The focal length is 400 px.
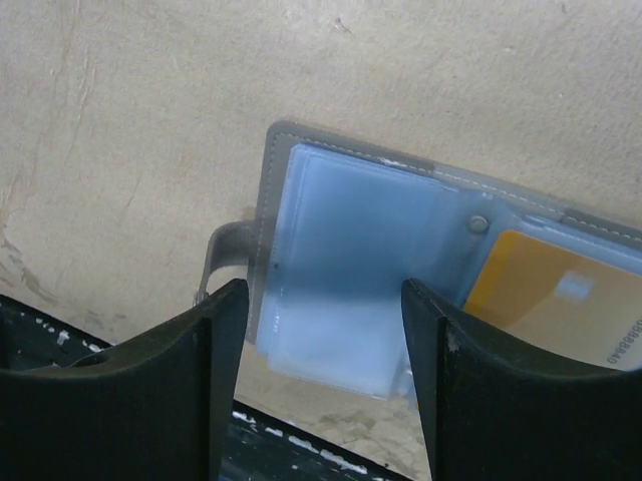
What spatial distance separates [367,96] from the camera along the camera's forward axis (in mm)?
128

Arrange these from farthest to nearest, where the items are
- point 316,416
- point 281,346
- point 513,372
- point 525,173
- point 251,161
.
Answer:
point 316,416 → point 281,346 → point 251,161 → point 525,173 → point 513,372

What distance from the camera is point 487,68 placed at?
11.6 centimetres

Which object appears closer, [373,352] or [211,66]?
[211,66]

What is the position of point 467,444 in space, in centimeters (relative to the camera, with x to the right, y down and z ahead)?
(3.0, 4.2, 8.2)

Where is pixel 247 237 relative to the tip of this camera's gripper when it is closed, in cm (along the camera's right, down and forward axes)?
(-3.2, -1.9, 1.2)

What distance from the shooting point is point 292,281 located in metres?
0.158

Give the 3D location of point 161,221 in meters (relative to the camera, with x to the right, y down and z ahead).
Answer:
(-0.073, -0.011, 0.172)

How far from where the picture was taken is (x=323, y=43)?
0.125 m

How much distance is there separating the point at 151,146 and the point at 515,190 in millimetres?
137

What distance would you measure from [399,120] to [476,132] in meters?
0.025

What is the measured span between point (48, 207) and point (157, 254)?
6.0 cm

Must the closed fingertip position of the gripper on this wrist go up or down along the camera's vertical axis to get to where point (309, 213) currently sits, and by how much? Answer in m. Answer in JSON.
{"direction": "up", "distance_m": 0.028}

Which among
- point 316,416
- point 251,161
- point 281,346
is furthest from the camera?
point 316,416

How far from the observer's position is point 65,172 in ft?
0.570

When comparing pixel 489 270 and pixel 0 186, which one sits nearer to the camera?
pixel 489 270

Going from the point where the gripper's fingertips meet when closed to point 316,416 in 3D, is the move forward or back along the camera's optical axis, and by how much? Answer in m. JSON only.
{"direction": "forward", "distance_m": 0.051}

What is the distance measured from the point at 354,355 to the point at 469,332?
0.081 metres

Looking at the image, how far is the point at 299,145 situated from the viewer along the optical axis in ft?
0.456

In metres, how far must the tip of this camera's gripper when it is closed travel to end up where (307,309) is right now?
0.017

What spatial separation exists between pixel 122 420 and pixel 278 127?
0.107 meters

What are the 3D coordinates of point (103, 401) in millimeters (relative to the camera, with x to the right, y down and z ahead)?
(-32, 22, 55)

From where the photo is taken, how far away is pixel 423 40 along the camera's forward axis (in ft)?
0.385

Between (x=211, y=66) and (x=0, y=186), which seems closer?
(x=211, y=66)

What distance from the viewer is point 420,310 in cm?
12.4

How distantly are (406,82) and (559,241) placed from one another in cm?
6.8

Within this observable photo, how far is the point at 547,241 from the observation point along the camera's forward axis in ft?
0.399
